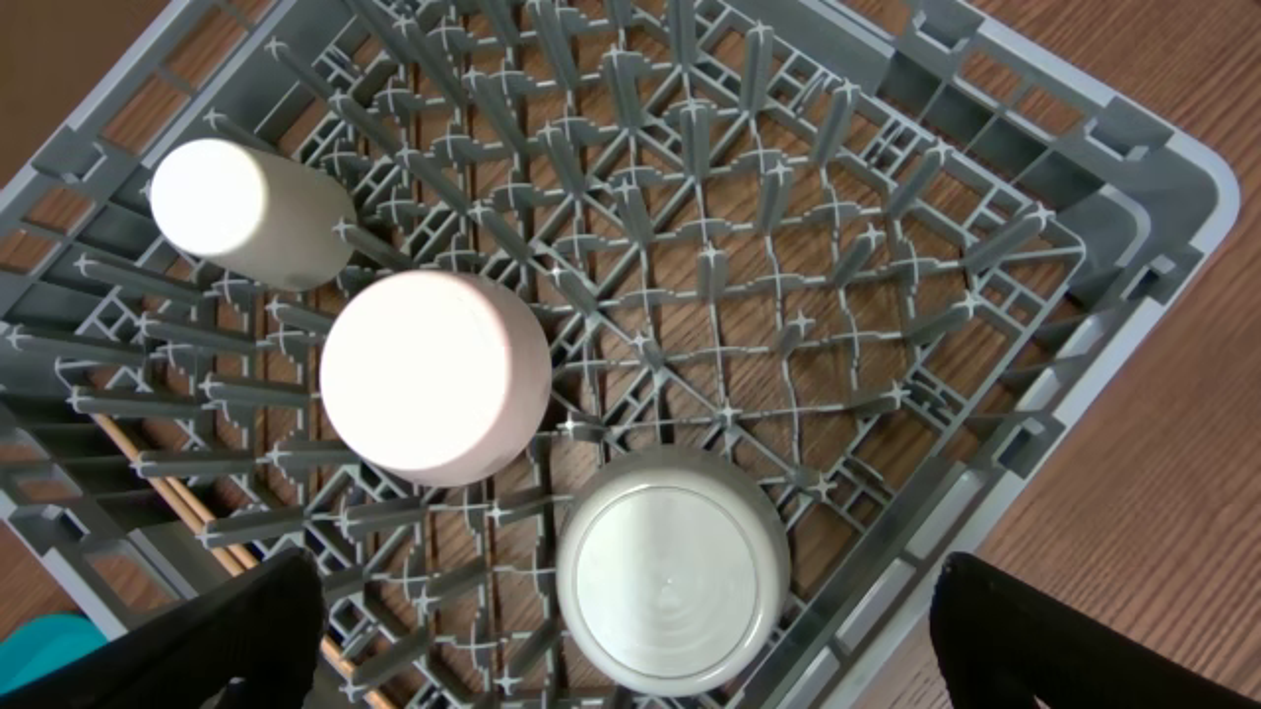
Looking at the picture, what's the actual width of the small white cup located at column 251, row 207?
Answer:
approximately 60 mm
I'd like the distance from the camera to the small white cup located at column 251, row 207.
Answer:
approximately 304 mm
